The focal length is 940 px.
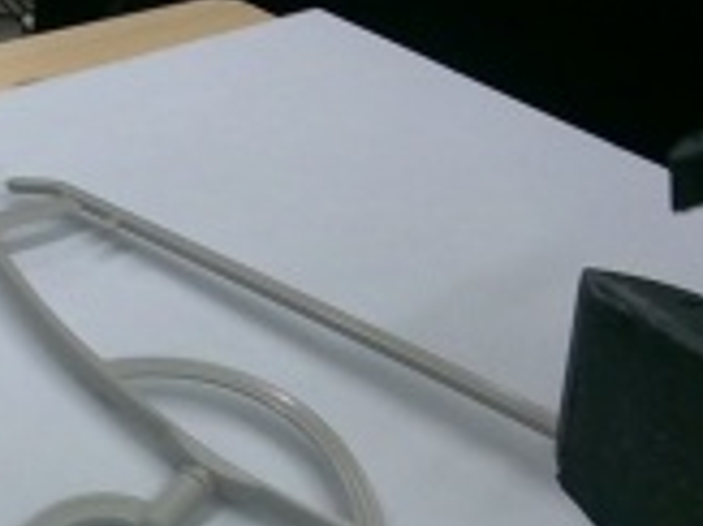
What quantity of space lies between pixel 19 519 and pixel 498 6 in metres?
0.995

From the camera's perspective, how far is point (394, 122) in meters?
0.590

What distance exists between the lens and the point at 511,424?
0.392 meters

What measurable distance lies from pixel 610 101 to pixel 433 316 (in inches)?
29.38

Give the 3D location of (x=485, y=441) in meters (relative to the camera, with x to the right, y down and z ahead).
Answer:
(0.049, 0.069, 0.380)

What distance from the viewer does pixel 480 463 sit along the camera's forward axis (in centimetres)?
36.9

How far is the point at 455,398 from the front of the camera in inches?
15.59

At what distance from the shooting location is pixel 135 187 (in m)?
0.470

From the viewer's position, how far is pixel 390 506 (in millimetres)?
340

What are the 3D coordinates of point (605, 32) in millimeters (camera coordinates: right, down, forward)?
(267, -251, 1093)

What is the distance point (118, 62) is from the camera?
1.915 ft

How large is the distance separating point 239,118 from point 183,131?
0.041m

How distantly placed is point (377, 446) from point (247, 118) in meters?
0.258

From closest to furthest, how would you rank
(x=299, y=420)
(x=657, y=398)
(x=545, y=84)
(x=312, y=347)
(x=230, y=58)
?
(x=657, y=398), (x=299, y=420), (x=312, y=347), (x=230, y=58), (x=545, y=84)

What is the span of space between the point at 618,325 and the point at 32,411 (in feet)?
0.908

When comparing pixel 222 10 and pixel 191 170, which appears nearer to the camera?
pixel 191 170

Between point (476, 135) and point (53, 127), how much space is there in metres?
0.256

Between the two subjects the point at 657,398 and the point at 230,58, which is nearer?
the point at 657,398

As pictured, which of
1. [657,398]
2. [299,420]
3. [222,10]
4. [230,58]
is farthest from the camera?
[222,10]

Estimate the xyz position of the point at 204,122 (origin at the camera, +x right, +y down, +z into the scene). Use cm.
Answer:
(-8.6, -8.2, 54.0)

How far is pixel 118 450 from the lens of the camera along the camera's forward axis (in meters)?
0.327

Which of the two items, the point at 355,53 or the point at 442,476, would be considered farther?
the point at 355,53

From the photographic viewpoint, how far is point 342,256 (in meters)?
0.462
